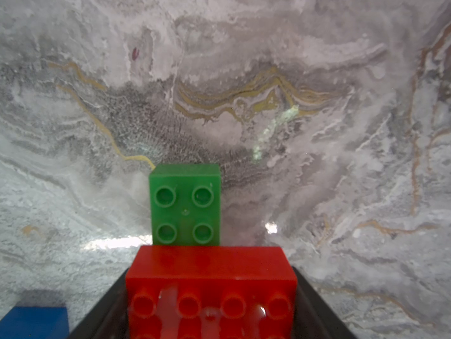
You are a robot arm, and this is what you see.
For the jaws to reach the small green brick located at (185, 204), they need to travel 1.1 centimetres to the left, 2.9 centimetres up and 1.2 centimetres forward.
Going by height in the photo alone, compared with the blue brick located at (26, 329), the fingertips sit higher.
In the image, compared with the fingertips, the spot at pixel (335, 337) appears lower.
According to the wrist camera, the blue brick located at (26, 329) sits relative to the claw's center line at 4.2 centimetres down.
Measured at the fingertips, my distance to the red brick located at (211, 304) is 1.8 centimetres.
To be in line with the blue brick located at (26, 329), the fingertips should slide 10.0 centimetres to the left.
